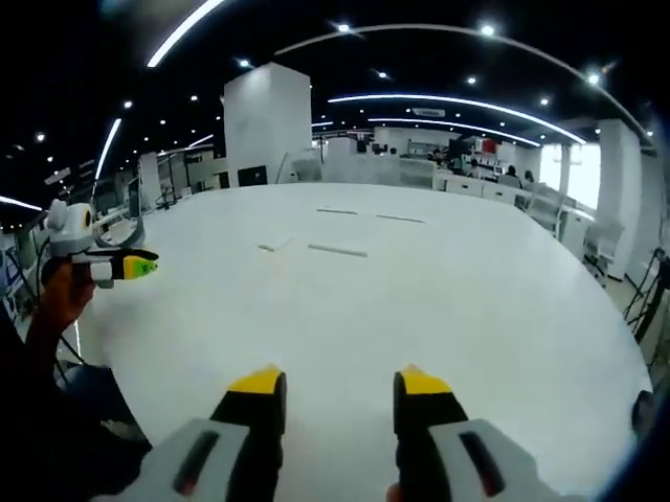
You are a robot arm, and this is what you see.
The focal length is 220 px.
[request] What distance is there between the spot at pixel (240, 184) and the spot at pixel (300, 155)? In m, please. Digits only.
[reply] 0.93
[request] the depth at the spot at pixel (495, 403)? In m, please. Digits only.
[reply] 0.11
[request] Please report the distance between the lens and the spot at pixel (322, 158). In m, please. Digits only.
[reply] 2.41
